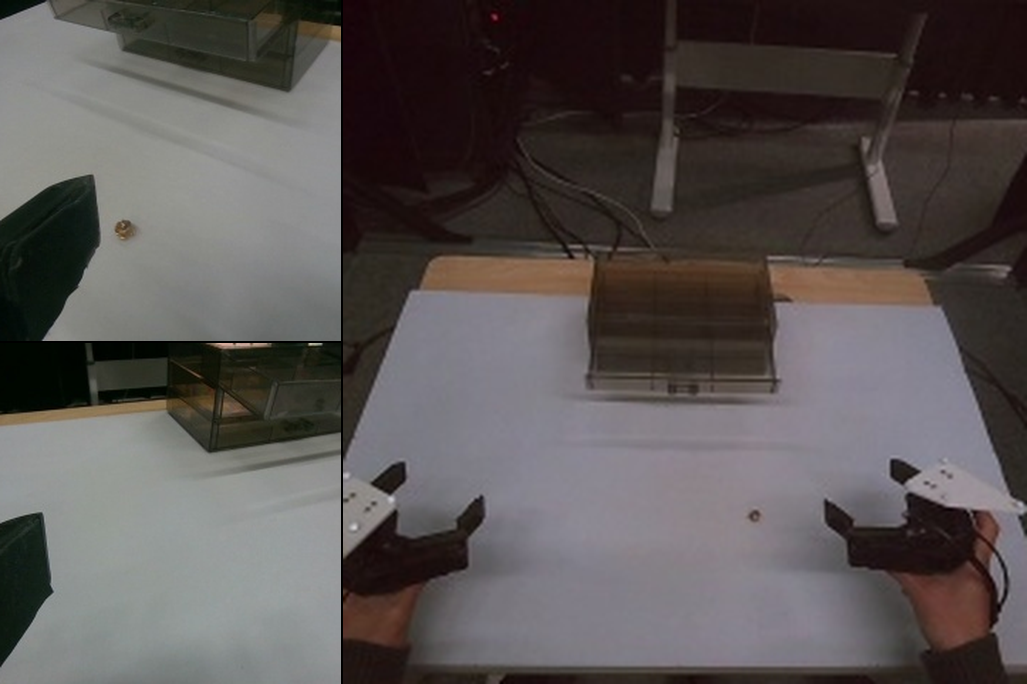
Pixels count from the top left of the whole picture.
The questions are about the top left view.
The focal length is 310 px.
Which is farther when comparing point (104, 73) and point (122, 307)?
point (104, 73)

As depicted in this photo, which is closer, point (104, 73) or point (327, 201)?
point (327, 201)

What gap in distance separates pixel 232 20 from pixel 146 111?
0.133 meters

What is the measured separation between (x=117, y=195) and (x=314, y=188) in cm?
14.7

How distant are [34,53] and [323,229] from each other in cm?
43.3

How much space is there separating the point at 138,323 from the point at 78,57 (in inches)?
13.89

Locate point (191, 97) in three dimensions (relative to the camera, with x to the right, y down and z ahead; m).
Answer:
(0.022, -0.075, 0.318)

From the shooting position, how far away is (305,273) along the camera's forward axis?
6.81 inches

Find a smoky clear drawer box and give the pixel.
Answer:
(215, 34)

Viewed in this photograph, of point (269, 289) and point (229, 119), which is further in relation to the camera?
point (229, 119)

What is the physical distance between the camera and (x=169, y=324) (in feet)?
0.555

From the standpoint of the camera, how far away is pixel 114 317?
0.178 m

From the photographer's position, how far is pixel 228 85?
1.056 ft

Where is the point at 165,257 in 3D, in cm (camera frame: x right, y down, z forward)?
(-0.2, 5.5, 19.7)

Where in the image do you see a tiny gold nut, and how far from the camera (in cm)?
(124, 229), 21.0 cm

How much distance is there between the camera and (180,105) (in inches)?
12.21

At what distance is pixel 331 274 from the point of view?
0.554ft

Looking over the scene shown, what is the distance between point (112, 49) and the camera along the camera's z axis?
0.426 m

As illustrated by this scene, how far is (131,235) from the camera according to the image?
0.700 ft
